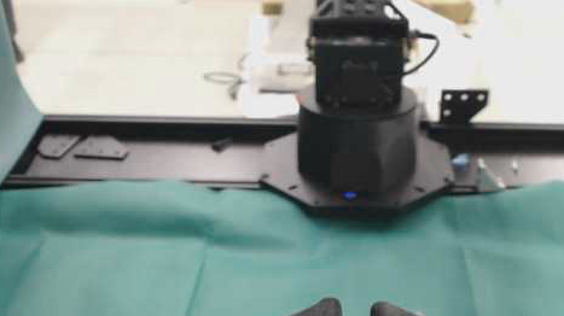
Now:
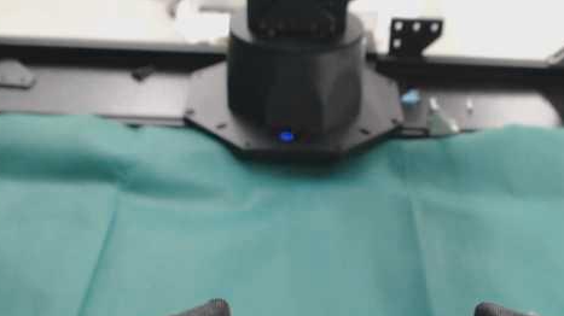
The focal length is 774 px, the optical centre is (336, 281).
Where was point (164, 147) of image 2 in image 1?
[243, 207]
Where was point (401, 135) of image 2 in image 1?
[452, 192]
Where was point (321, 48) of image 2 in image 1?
[380, 117]
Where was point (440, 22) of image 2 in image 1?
[485, 92]
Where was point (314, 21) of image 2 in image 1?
[374, 94]
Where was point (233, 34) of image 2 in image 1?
[303, 106]
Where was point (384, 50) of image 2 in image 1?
[435, 118]
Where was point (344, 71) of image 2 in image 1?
[400, 137]
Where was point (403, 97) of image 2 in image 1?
[454, 159]
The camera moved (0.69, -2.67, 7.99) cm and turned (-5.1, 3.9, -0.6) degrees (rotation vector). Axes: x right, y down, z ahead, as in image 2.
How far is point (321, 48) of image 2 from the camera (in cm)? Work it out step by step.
Same point in image 1: (380, 117)
Lens distortion: small
With the camera's turn undone = (380, 117) rotated by (5.1, -3.9, 0.6) degrees = (330, 44)
Disparity in x = 330 − 321 = 9 px, too small to triangulate
Estimated depth ≈ 68.2 cm
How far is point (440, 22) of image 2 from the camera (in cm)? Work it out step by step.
Same point in image 1: (485, 92)
Lens distortion: small
With the camera's turn undone = (485, 92) rotated by (5.1, -3.9, 0.6) degrees = (436, 21)
Disparity in x = 436 − 440 = -4 px, too small to triangulate
Estimated depth ≈ 87.5 cm
